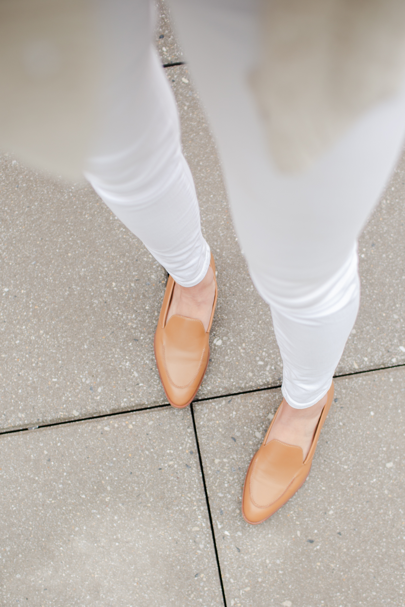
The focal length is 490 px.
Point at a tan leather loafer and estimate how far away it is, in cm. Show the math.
Location: (181, 350)
Edge pixels: (179, 407), (211, 255)
Size in the image = √((211 - 179)² + (407 - 255)²) = 155 px
True size ≈ 23.5 cm
Distance from the camera = focal length × true size / size in the image = 490 × 23.5 / 155 = 74.3 cm
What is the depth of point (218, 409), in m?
0.761
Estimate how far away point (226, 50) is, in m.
0.328
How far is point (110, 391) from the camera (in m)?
0.779
